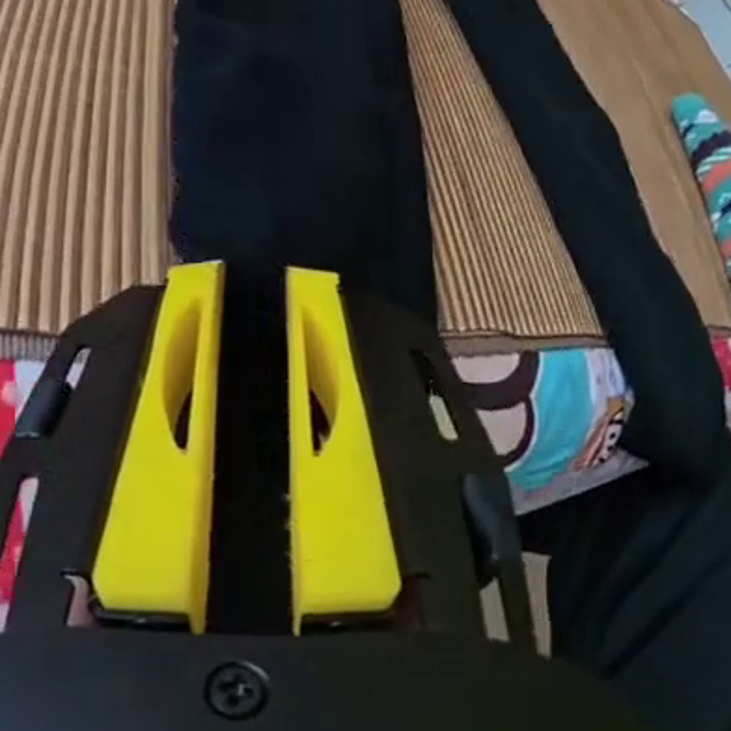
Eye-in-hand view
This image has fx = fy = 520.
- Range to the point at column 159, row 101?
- It's about 0.26 metres away.
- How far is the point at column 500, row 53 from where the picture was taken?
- Around 0.45 metres.
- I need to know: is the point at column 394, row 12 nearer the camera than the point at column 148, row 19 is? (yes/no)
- No
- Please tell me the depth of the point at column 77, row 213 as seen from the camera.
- It's about 0.22 metres away.
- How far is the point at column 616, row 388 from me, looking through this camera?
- Around 0.42 metres.
